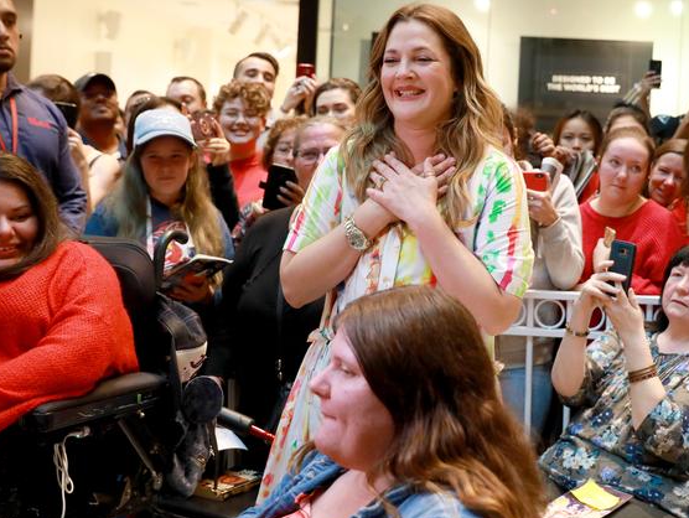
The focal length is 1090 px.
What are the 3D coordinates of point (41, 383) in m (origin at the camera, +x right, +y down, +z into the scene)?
(-0.77, 0.32, 2.78)

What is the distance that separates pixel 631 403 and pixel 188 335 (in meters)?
1.29

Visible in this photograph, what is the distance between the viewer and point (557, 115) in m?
7.39

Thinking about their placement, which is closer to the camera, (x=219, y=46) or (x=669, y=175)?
(x=669, y=175)

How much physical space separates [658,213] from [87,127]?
311 centimetres

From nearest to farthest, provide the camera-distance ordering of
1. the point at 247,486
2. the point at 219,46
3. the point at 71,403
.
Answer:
the point at 71,403
the point at 247,486
the point at 219,46

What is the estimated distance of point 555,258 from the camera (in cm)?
360

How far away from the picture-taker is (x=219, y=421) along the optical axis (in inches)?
122

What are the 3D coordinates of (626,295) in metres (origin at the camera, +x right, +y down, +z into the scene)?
(0.80, 0.10, 3.10)

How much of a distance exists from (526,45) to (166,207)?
13.1 ft

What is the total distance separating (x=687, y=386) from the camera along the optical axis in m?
3.05

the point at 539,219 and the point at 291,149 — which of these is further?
the point at 291,149

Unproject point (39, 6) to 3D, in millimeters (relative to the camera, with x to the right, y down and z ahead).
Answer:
(-2313, -1909, 8283)

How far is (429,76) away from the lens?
2285 mm

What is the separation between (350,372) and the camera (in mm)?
1560

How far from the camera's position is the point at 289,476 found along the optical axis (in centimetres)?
190

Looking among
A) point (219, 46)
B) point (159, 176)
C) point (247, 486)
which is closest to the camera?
point (247, 486)

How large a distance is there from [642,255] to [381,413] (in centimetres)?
251

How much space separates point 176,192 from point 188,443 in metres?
1.24

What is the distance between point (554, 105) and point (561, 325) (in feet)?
13.3

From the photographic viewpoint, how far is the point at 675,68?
7264 millimetres

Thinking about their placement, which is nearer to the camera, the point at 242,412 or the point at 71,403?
the point at 71,403

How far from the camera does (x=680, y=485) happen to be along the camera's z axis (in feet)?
9.85
